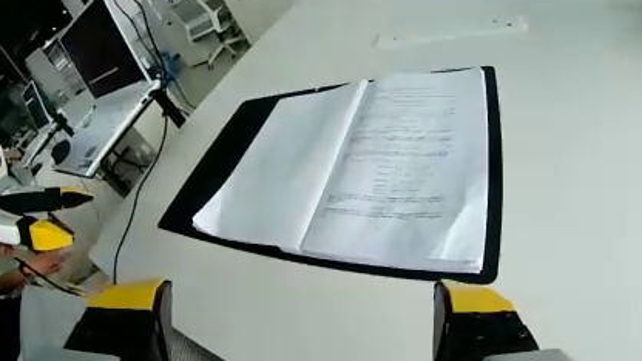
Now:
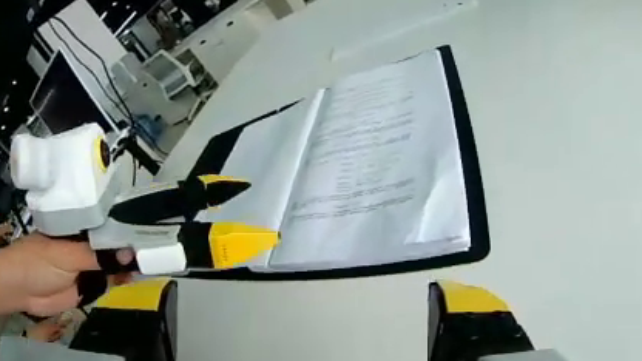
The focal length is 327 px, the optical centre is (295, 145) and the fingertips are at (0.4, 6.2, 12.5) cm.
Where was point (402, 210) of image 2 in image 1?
[431, 225]
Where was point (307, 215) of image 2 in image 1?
[342, 209]
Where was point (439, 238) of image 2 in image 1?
[458, 259]
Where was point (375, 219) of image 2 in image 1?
[405, 229]
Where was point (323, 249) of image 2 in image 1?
[354, 245]
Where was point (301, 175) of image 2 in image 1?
[339, 167]
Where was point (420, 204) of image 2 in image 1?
[447, 224]
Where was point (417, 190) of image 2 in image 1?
[447, 209]
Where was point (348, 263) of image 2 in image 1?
[376, 262]
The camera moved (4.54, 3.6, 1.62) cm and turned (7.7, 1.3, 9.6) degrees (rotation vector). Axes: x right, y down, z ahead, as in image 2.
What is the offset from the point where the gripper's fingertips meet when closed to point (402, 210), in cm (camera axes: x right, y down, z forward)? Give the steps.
Match in image 1: (431, 225)
Lens distortion: too large to triangulate
Depth ≈ 25.3 cm
Right of the camera ≈ 8.7 cm
Down from the camera ≈ 5.2 cm
From the fingertips = (right, down, depth) − fingertips = (8.7, 5.2, 25.3) − (0.4, 6.2, 12.5) = (8.3, -1.0, 12.8) cm
Between the fingers? no
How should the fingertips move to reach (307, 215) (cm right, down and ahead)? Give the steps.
Match in image 1: (342, 209)
Lens distortion: small
With the camera's turn undone = (342, 209) rotated by (-7.7, -1.3, -9.6) degrees = (350, 247)
Disparity in x = 350 − 307 = 43 px
Pixels from centre = 350 − 295 = 55 px
Depth = (focal length × move right − pixels from centre × move ahead) ÷ disparity = (327 × 4.54 − 55 × 1.62) ÷ 43 = (1484.58 − 89.1) ÷ 43 = 1395.48 ÷ 43 = 32.5 cm
Right of the camera = (x − centre x) × depth ÷ focal length = (307 − 295) × 32.5 ÷ 327 = 1.2 cm
Down from the camera = (y − centre y) × depth ÷ focal length = (215 − 145) × 32.5 ÷ 327 = 7.0 cm
From the fingertips = (right, down, depth) − fingertips = (1.2, 7.0, 32.5) − (0.4, 6.2, 12.5) = (0.8, 0.8, 20.0) cm
Between the fingers? no
